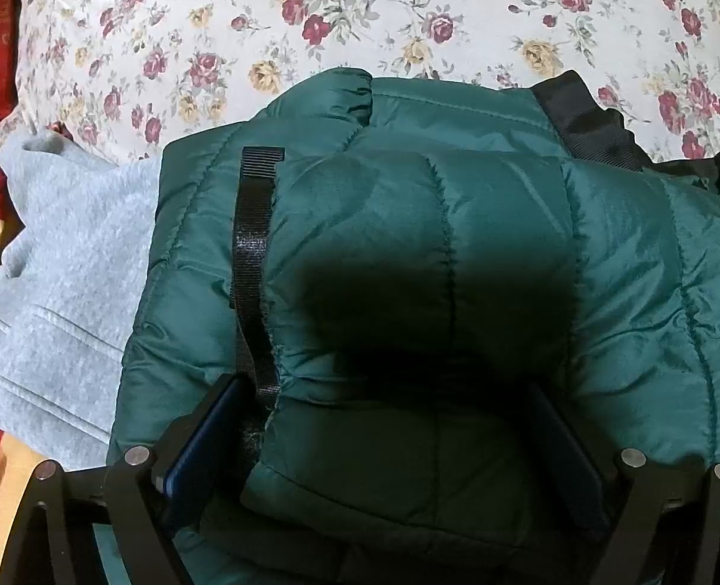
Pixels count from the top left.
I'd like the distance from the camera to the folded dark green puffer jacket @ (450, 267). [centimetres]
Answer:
It's roughly 8.1cm from the lens.
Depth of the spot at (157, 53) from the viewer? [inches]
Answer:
Around 8.9in.
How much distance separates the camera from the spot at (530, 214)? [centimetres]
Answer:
Around 8.4cm.
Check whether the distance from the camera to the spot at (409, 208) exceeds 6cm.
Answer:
yes
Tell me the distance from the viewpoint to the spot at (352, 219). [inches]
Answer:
I'd estimate 3.2in.
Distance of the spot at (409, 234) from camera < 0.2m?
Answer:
yes
